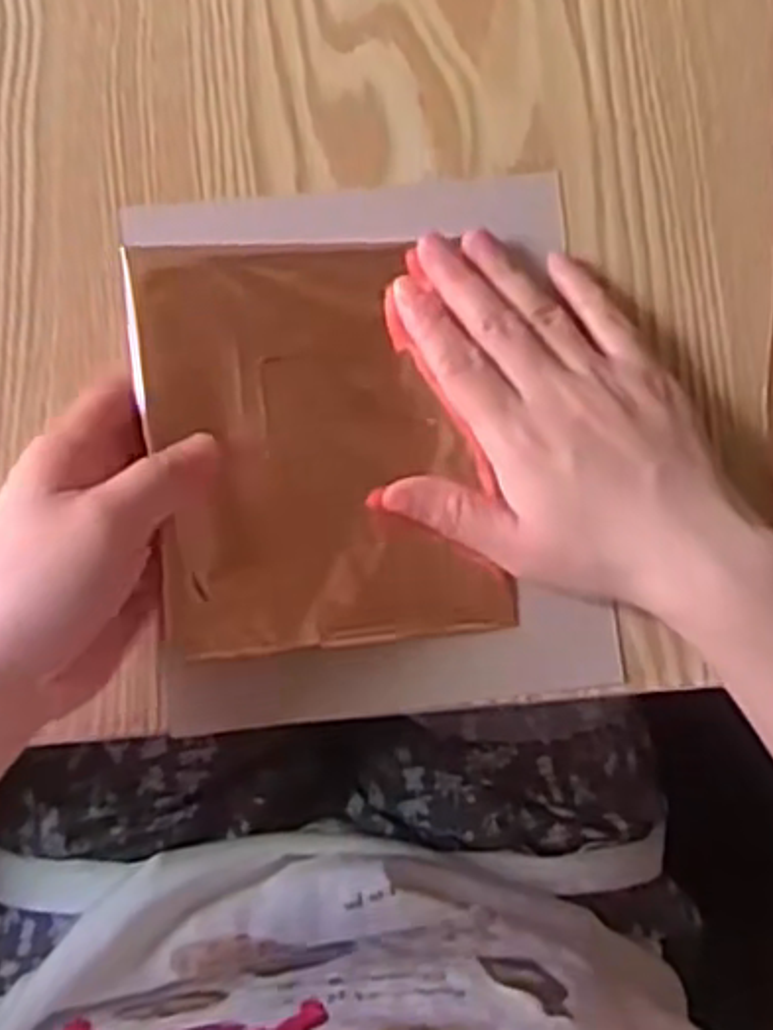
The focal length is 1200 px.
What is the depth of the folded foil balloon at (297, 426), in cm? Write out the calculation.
Edge pixels: (319, 244), (319, 647)
Real size ≈ 14.3 cm
Apparent size = 647 - 244 = 403 px
Depth = focal length · real size / apparent size = 1200 · 14.3 / 403 = 42.6 cm
